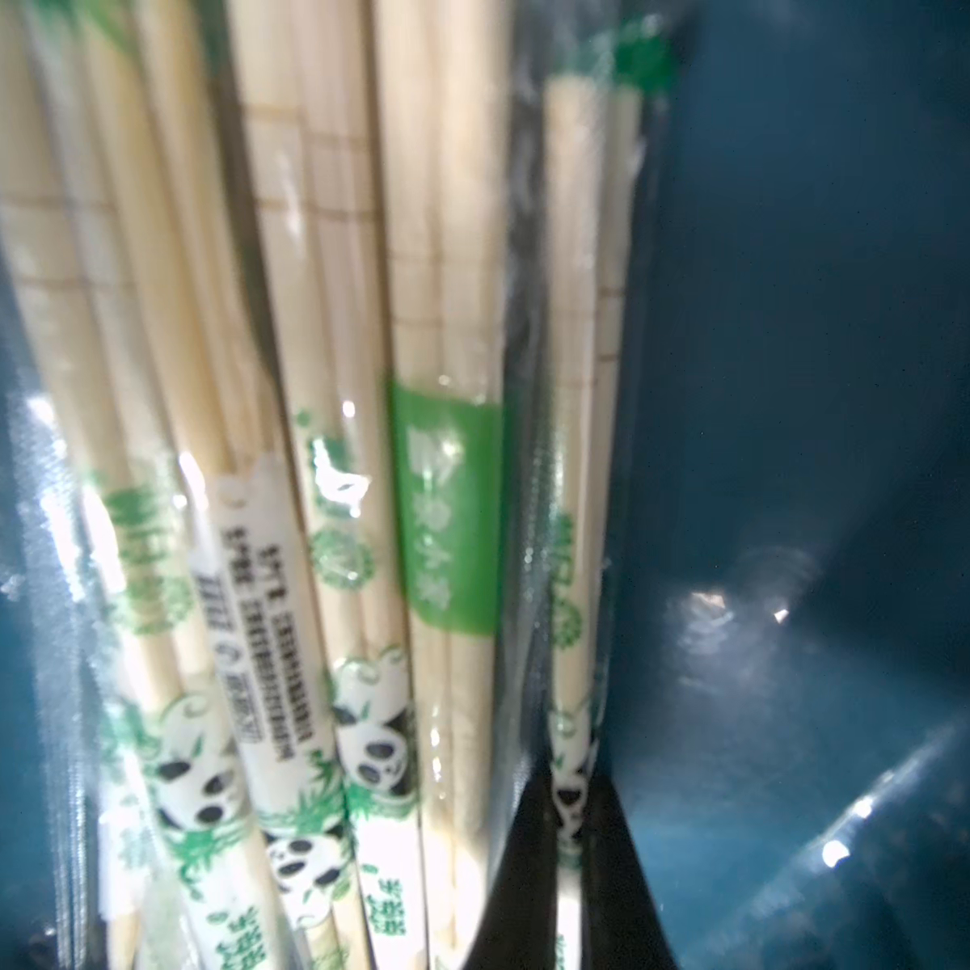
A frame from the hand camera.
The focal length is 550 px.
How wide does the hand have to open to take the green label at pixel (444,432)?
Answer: Approximately 11 mm.
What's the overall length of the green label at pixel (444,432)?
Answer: Approximately 26 mm.
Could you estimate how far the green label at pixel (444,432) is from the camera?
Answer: Approximately 55 mm.
